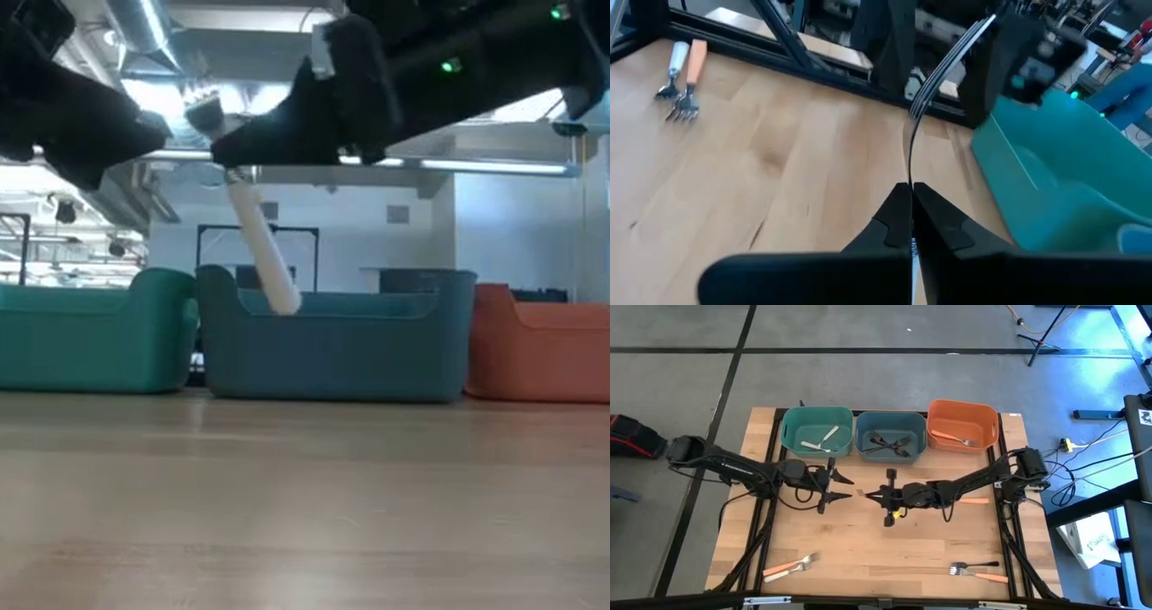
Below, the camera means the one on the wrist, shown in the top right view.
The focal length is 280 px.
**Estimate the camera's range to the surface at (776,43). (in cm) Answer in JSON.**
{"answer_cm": 45.7}

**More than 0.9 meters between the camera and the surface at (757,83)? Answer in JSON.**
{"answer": false}

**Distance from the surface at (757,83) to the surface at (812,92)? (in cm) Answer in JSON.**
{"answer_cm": 7.8}

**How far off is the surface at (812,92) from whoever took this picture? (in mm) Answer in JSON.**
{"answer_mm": 425}

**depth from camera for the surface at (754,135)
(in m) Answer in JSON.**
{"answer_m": 0.317}

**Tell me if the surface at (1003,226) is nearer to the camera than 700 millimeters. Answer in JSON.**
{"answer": true}

